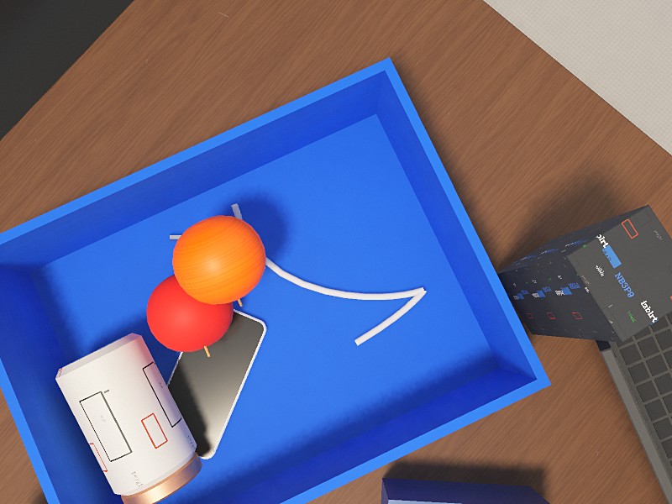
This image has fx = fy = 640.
Which lies at a shorter distance from the camera: the box at (595, 280) or the jar at (131, 421)?
Answer: The box.
how far away is the phone at (215, 380) from the camera in this shot
Answer: 24.4 inches.
From this vantage point, how far off is the point at (196, 495)?
Answer: 24.3 inches.
What distance is the point at (660, 415) from the camera at?
Answer: 24.2 inches.
Find out if the point at (176, 499) is farther than 34 inches from the camera
(Y/N)
Answer: N.
When you look at this picture and think about how far things are from the camera, which would you say is nearer, the point at (35, 499) or the point at (383, 462)?
Answer: The point at (383, 462).
Please tell me the depth of the point at (192, 410) as seen from the camera.
Answer: 24.3 inches.
